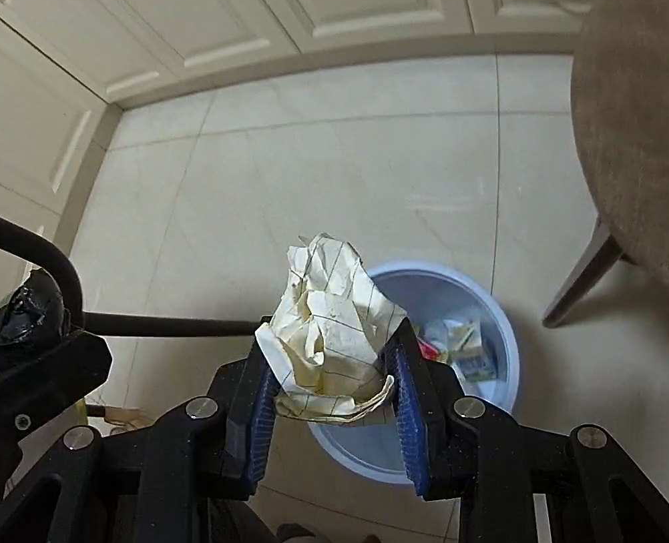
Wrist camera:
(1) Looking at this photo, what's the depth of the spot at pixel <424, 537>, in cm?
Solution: I'd estimate 58.9 centimetres.
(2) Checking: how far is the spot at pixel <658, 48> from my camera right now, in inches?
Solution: I'd say 9.2 inches.
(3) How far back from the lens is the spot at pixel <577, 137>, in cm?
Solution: 25.6 centimetres from the camera.
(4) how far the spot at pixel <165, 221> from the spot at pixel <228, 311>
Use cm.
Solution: The distance is about 34.7 centimetres.
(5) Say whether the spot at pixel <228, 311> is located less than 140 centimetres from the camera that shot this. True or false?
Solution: true
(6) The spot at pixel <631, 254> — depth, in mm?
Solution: Around 223 millimetres.
